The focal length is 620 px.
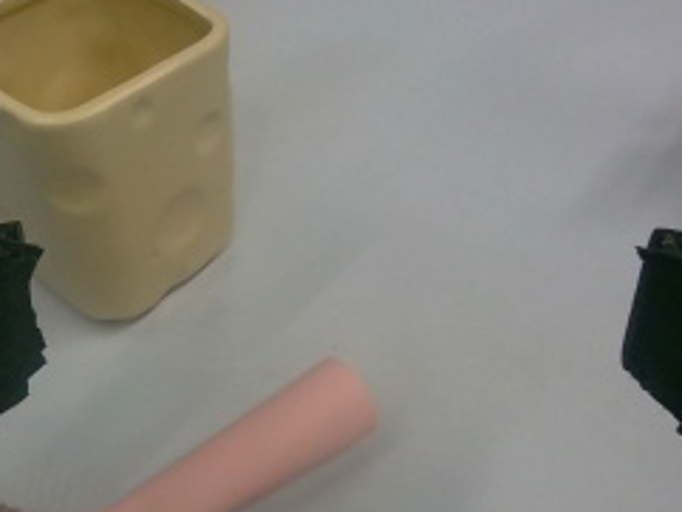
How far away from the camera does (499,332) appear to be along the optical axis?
27.1cm

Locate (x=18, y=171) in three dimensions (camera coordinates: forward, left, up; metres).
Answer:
(0.188, 0.105, 0.027)

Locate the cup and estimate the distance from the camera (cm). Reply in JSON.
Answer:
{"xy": [97, 128], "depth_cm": 17.2}

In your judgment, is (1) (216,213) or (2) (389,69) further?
(2) (389,69)

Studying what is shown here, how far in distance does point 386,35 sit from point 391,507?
30.5 cm

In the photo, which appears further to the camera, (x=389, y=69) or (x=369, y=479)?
(x=389, y=69)

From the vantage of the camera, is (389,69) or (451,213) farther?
(389,69)

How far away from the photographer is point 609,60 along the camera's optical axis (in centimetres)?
41.2

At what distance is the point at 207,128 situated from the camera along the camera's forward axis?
0.708 ft

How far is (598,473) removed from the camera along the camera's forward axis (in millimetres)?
238

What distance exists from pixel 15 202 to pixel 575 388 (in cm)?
22.7

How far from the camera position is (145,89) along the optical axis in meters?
0.18

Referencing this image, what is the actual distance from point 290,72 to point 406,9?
11.4 cm

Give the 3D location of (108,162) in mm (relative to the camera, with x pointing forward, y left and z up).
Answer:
(182, 72, 29)

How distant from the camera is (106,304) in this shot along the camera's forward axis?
0.764ft

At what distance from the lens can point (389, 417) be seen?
24.2 cm

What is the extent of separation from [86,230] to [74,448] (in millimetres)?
83

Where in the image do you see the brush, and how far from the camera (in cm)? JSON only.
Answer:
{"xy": [224, 473], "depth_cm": 19.6}

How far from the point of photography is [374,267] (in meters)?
0.29
